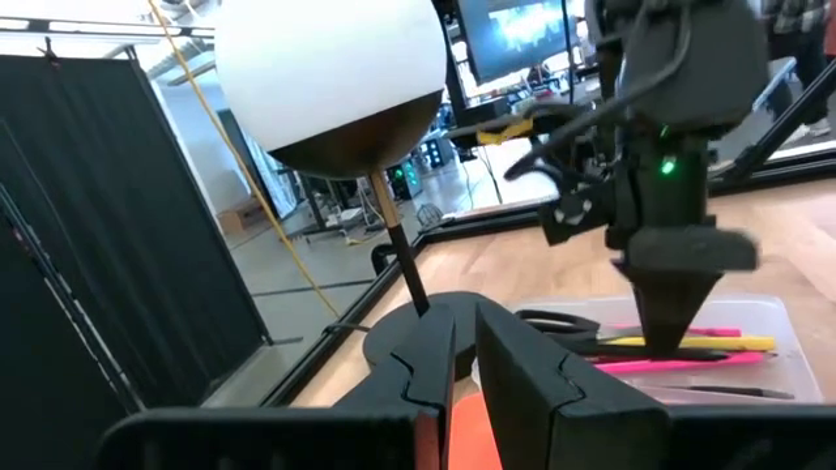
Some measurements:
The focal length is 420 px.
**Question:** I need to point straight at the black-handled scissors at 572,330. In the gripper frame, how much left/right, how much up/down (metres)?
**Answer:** 0.127m right / 0.155m down

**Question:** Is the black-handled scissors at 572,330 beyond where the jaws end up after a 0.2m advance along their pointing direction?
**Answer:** Yep

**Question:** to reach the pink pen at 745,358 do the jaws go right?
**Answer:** Yep

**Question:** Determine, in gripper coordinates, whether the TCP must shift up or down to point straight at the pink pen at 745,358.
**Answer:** Down

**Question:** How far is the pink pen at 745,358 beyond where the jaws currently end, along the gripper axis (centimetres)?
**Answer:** About 17.5cm

